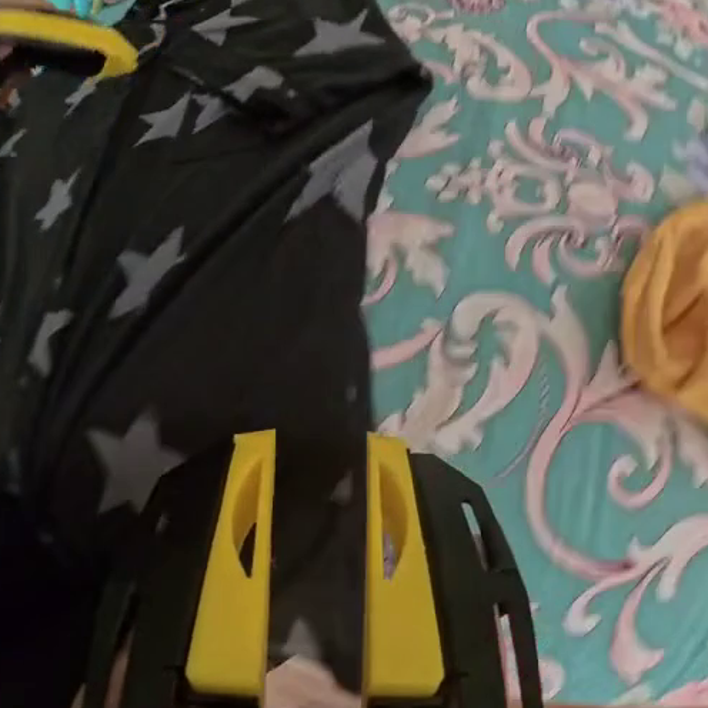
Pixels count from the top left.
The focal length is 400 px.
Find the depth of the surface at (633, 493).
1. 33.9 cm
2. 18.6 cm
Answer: 2
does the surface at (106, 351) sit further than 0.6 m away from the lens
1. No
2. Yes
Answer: 1
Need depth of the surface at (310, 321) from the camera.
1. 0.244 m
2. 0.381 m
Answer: 1
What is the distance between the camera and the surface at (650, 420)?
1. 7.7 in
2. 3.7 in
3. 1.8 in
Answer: 1
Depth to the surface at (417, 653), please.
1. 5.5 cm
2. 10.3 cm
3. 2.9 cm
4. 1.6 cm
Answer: 1
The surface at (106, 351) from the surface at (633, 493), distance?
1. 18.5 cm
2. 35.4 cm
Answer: 2
